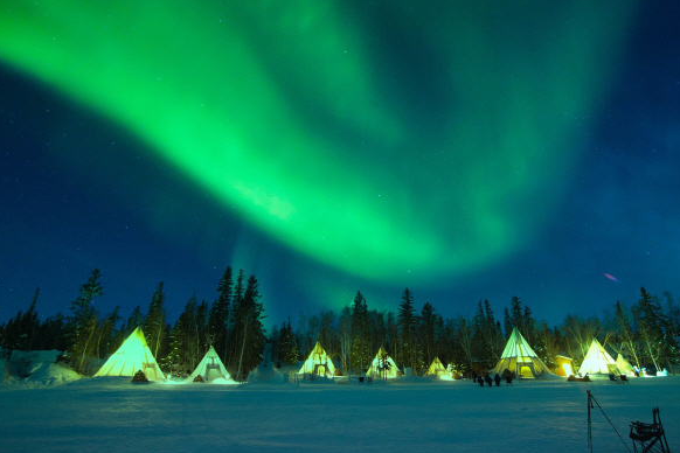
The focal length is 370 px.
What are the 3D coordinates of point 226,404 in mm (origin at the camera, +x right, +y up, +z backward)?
(-6002, -9435, -19883)

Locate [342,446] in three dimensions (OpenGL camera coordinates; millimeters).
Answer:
(78, -5840, -9973)

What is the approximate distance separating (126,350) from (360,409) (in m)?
34.3

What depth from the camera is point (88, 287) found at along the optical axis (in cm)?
5557

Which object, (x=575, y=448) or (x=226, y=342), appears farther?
(x=226, y=342)

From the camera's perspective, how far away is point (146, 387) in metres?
32.6

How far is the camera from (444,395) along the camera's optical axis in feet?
88.0

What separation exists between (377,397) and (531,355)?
108 ft

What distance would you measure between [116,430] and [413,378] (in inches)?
1847

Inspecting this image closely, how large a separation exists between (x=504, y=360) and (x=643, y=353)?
44.3 meters

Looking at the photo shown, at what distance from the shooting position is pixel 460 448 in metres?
9.53

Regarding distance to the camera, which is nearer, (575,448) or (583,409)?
(575,448)

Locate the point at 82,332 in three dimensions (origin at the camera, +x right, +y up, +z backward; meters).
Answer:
(-35.01, -14.49, -51.15)

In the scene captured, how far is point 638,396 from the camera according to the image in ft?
72.0

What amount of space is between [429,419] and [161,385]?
29411 mm

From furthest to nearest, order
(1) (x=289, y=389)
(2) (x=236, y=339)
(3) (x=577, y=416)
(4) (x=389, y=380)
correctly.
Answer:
(2) (x=236, y=339) → (4) (x=389, y=380) → (1) (x=289, y=389) → (3) (x=577, y=416)

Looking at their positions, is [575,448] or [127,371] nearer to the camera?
[575,448]

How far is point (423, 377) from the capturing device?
54.8 meters

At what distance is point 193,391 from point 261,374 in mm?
38686

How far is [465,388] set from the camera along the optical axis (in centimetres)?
3521

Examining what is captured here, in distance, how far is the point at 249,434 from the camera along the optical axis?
11504mm

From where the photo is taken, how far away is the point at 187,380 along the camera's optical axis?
42989 millimetres

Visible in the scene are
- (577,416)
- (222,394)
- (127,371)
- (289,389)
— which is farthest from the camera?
(127,371)
